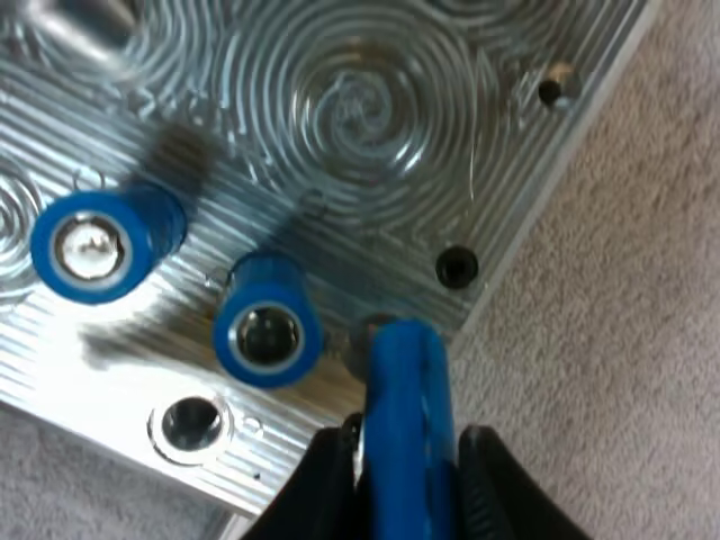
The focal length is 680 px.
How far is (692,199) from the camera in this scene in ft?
0.765

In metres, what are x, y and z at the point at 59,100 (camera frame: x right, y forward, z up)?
(-0.064, 0.143, 0.037)

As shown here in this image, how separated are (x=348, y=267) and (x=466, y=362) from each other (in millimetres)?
85

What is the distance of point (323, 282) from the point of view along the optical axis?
0.528ft

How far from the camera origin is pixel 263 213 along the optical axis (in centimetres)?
15.5

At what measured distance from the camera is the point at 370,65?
153 millimetres

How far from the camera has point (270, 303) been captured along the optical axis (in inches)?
4.67

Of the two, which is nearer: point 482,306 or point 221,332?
point 221,332

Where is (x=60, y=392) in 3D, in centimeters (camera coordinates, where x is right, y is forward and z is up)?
(-6.9, 15.5, -2.5)

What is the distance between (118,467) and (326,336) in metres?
0.096

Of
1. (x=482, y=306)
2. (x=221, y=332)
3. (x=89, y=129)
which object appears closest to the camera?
(x=221, y=332)

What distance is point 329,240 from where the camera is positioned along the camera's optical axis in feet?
0.522

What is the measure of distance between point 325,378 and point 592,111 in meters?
0.090

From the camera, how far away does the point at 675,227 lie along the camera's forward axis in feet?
0.767

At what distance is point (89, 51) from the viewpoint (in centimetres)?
14.2

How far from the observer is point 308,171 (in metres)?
0.155

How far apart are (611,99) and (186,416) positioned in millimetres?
163

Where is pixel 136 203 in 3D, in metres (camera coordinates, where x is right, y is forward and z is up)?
(-0.040, 0.119, 0.013)

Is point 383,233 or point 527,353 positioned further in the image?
point 527,353

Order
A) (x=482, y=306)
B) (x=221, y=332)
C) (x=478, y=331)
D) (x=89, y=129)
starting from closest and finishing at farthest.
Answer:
(x=221, y=332), (x=89, y=129), (x=482, y=306), (x=478, y=331)

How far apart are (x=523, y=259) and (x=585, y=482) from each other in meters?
0.086

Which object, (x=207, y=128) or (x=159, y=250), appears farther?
(x=207, y=128)

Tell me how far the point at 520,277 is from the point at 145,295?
124mm
